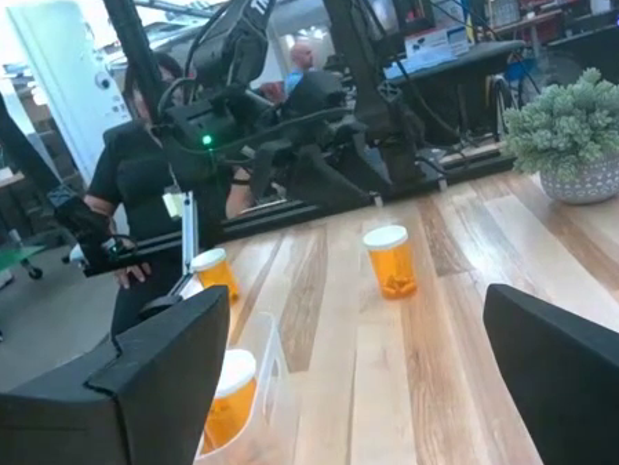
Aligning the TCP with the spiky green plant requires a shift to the right.
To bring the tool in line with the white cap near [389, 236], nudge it right.
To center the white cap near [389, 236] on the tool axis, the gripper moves 6.2 centimetres right and 11.4 centimetres down.
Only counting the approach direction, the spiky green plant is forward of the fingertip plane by 36.6 centimetres.
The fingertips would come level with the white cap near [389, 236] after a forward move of 32.4 centimetres.
